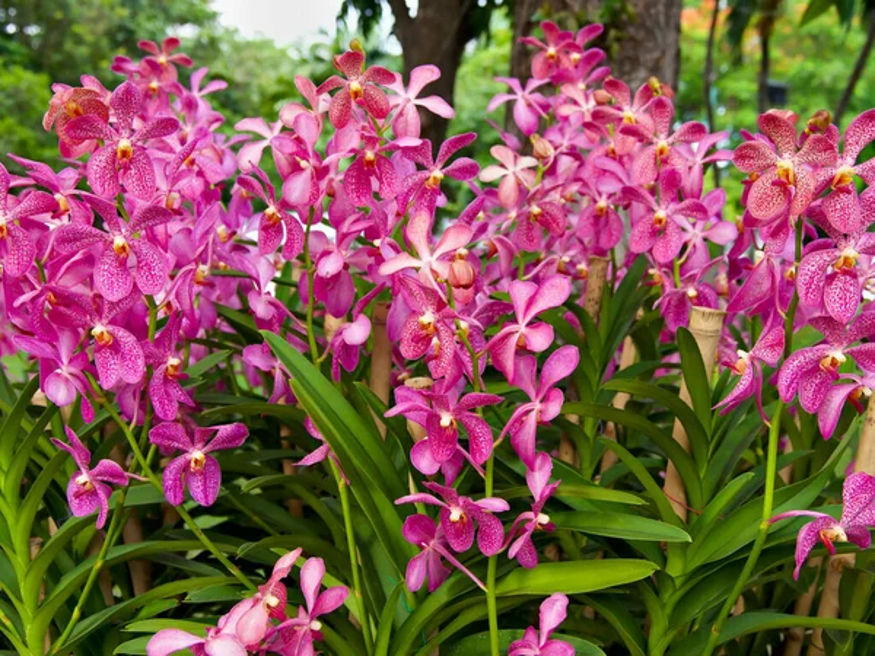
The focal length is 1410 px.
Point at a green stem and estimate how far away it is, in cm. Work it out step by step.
Position in the image: (178, 508)
Endpoints: (92, 381), (253, 591)
Span in the image = sqrt((253 - 92)^2 + (591 - 381)^2) = 265 px
Real span ≈ 16.0 cm
Distance = focal length * real span / span in the image = 1410 * 16.0 / 265 = 85.1 cm
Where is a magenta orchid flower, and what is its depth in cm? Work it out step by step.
Position in the image: (538, 398)
Endpoints: (516, 454), (559, 347)
Span in the image = sqrt((559 - 516)^2 + (454 - 347)^2) = 115 px
Real span ≈ 6.3 cm
Distance = focal length * real span / span in the image = 1410 * 6.3 / 115 = 77.2 cm
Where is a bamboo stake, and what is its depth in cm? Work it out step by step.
Position in the image: (709, 353)
Endpoints: (678, 516), (710, 308)
Span in the image = sqrt((710 - 678)^2 + (516 - 308)^2) = 210 px
Real span ≈ 13.5 cm
Distance = focal length * real span / span in the image = 1410 * 13.5 / 210 = 90.6 cm
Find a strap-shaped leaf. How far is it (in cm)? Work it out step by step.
Position in the image: (651, 435)
Endpoints: (576, 401), (700, 481)
Span in the image = sqrt((700 - 576)^2 + (481 - 401)^2) = 148 px
Real span ≈ 9.4 cm
Distance = focal length * real span / span in the image = 1410 * 9.4 / 148 = 89.6 cm
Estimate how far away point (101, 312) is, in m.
0.810
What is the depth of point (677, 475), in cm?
92.7
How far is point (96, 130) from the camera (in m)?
0.792
